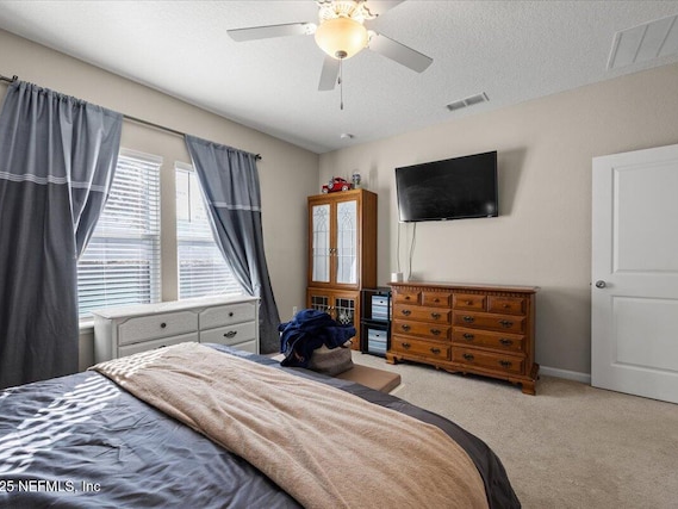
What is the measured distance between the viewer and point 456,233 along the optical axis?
11.5ft

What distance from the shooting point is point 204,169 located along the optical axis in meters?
3.32

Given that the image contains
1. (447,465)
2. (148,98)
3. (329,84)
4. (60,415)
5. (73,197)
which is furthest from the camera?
(148,98)

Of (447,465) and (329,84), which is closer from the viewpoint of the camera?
(447,465)

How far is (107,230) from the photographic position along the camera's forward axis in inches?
108

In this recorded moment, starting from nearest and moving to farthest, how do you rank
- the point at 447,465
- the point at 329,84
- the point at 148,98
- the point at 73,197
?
the point at 447,465
the point at 329,84
the point at 73,197
the point at 148,98

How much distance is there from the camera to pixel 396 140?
13.1ft

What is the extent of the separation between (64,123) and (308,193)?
2703 millimetres

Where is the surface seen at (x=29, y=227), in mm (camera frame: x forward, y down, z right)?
(2261, -193, -2178)

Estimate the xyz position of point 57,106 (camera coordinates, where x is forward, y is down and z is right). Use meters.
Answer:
(2.43, -1.12, -2.13)

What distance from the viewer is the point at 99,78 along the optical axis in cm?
267

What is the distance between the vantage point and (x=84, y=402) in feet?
4.10

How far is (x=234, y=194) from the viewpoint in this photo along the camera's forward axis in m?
3.56

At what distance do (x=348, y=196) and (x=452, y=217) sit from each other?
135cm

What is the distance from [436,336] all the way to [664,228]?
2069 mm

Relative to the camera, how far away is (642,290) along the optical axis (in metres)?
2.47

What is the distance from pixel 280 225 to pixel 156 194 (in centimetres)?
151

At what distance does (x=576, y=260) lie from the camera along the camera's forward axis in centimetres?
283

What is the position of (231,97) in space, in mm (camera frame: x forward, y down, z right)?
(3104, -1563, -1055)

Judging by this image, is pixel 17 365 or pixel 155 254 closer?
pixel 17 365

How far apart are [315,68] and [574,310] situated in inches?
127

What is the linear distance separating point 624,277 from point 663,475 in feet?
5.03
